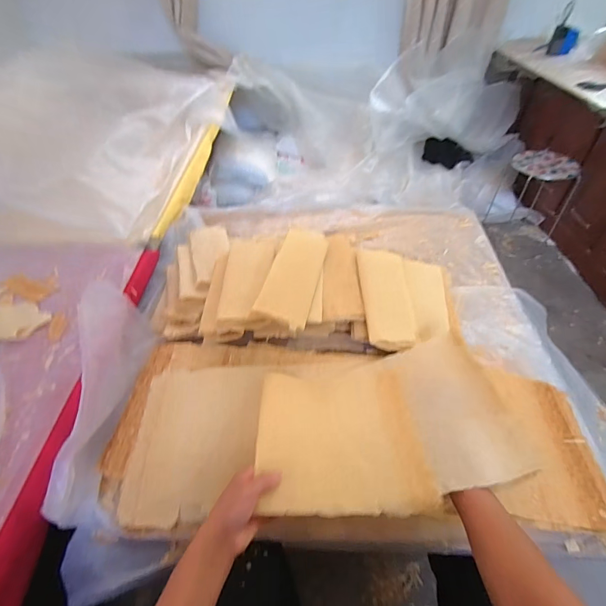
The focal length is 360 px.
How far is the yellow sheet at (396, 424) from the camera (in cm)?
58.6
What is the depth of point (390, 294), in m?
0.795
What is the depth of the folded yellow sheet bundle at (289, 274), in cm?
80.5
